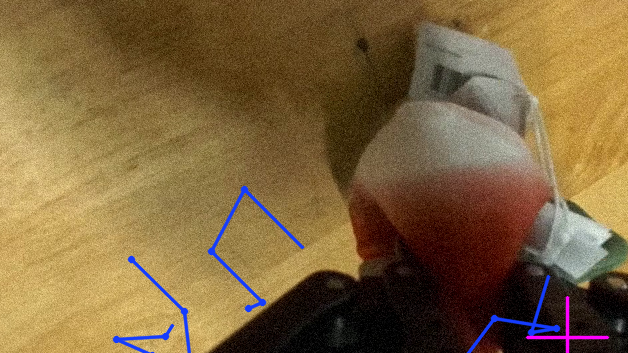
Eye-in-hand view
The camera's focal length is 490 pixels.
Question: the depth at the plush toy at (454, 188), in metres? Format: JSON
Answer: {"result_m": 0.138}

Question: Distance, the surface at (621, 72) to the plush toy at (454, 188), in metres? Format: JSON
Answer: {"result_m": 0.170}

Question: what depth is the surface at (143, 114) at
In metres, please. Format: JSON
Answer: {"result_m": 0.178}

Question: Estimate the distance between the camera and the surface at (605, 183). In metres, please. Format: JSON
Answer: {"result_m": 0.285}

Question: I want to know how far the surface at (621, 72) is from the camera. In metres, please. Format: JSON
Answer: {"result_m": 0.244}

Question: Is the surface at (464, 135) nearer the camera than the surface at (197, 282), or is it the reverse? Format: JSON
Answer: {"result": "surface at (464, 135)"}

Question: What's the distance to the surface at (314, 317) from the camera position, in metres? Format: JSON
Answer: {"result_m": 0.107}

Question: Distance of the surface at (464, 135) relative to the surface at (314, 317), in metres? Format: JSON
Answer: {"result_m": 0.075}

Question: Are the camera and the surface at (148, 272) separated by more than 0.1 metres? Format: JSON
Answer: {"result": true}

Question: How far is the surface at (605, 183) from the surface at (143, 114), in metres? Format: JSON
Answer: {"result_m": 0.263}

